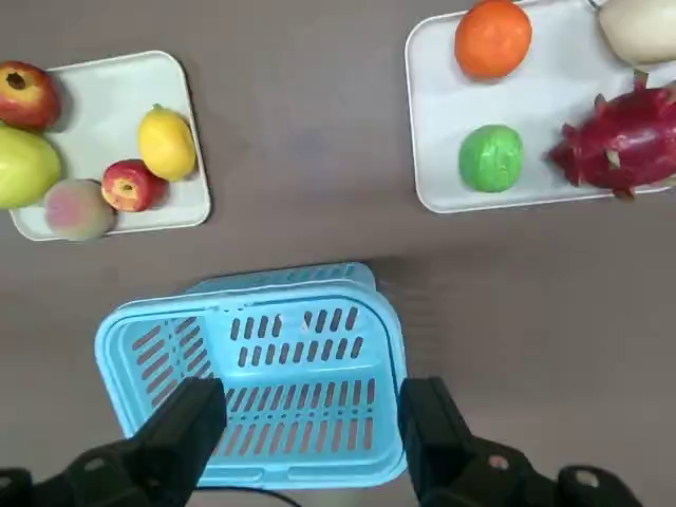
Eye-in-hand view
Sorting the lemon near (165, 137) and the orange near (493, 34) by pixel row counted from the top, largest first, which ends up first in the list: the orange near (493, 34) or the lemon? The lemon.
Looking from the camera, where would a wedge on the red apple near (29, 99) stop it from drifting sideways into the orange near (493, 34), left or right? Right.
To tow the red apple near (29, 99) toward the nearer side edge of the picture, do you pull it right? No.
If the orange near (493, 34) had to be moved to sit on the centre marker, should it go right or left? Left.
